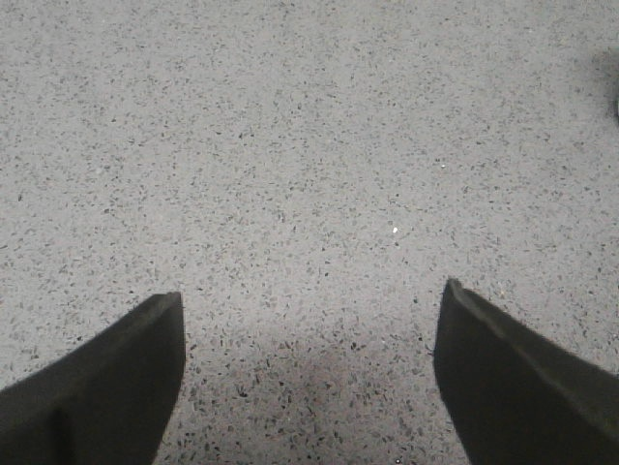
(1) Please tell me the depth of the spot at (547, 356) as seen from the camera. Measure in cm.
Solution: 8.2 cm.
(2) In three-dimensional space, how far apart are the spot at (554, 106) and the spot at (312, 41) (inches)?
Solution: 6.8 in.
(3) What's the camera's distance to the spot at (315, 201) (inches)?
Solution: 10.8 in.
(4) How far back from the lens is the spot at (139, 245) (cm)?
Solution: 25.3 cm.
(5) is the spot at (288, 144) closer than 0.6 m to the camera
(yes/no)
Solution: Yes.
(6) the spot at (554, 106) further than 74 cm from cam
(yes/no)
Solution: No.
